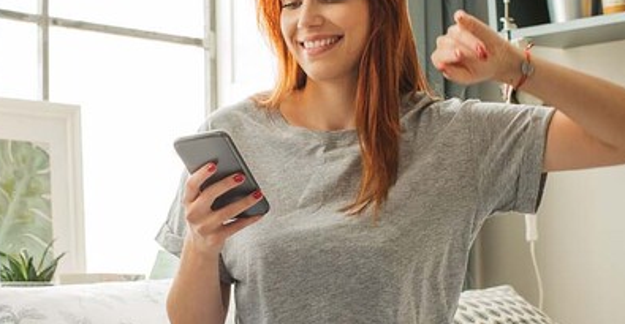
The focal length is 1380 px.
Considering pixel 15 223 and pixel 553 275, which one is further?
pixel 553 275

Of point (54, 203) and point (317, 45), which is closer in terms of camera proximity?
point (317, 45)

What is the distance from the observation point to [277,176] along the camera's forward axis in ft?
6.00

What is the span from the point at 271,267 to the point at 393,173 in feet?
0.66

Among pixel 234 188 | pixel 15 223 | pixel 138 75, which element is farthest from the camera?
pixel 138 75

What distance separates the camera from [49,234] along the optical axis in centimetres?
263

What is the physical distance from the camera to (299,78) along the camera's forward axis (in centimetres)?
194

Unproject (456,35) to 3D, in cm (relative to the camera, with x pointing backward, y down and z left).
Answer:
(-161, -14, -16)

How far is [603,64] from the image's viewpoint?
10.3 feet

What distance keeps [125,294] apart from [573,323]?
140 centimetres

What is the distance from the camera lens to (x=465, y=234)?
71.1 inches

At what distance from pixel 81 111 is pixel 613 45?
1199 millimetres

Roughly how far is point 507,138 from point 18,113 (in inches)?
45.5

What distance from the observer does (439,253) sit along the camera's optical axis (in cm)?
178

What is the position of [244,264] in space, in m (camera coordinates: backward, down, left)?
(-1.78, 0.13, 0.09)

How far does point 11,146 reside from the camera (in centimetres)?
260

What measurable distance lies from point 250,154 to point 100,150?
1.24 meters

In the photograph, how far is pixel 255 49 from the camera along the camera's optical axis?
3.12 m

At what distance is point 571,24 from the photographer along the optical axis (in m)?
2.93

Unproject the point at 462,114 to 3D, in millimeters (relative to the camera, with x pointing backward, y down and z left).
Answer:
(-1843, -62, -197)

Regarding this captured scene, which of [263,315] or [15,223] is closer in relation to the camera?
[263,315]

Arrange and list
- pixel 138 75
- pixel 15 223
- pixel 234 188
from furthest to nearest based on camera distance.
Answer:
pixel 138 75 > pixel 15 223 > pixel 234 188

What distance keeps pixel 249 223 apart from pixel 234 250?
144mm
